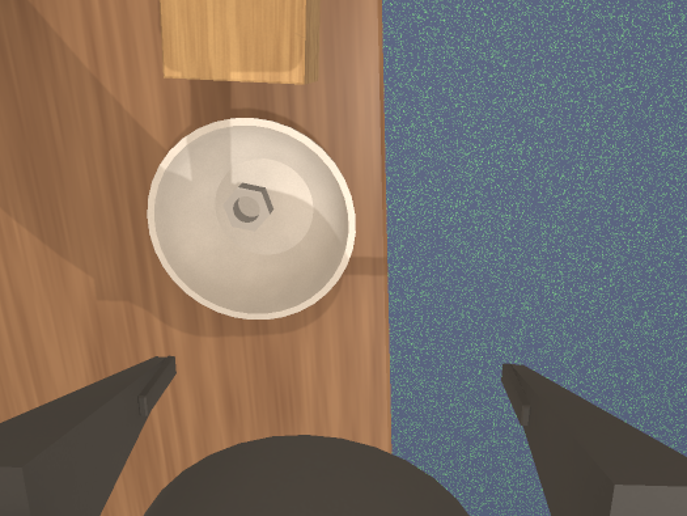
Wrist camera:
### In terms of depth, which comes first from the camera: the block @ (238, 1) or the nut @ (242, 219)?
block

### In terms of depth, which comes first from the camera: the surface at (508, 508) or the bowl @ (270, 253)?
bowl @ (270, 253)

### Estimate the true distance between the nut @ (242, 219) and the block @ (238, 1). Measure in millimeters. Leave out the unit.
100

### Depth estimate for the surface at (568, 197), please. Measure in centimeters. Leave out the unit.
97.7

